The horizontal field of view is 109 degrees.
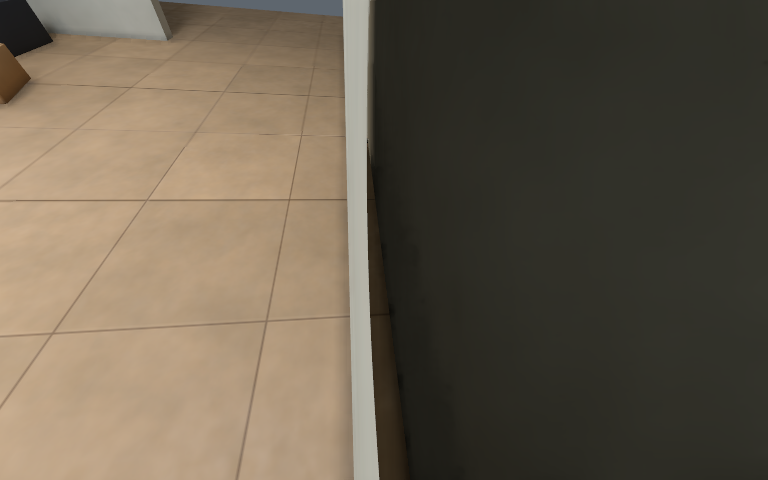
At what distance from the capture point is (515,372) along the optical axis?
17.1 cm

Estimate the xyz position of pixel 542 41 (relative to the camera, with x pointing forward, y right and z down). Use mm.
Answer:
(141, 81, -102)

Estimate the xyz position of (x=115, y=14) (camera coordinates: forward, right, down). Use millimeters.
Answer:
(1839, -1796, -1508)

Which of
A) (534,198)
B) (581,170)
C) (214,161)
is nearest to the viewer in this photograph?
(581,170)

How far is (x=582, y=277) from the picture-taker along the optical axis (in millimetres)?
120

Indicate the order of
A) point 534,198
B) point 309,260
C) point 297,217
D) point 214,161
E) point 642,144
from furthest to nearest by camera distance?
point 214,161
point 297,217
point 309,260
point 534,198
point 642,144

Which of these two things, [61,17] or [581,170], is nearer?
[581,170]

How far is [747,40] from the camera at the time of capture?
7.0 cm

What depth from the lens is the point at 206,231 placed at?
0.834 m

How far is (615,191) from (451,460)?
0.306 meters

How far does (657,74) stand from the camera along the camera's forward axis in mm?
90

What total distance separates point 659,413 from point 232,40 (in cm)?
284.8

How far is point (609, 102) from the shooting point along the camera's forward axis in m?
0.106

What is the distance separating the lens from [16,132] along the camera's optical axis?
1.088 metres

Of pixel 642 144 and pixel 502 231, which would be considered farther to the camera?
pixel 502 231

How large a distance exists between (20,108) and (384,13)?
5.526 ft

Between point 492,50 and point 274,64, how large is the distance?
210.5 cm

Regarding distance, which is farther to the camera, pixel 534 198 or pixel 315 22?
pixel 315 22

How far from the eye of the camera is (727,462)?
7.5cm

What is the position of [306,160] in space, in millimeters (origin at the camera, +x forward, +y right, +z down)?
(1126, -317, -326)

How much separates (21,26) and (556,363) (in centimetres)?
293.3

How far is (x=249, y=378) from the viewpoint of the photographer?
579 mm

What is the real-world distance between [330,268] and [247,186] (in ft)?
1.578
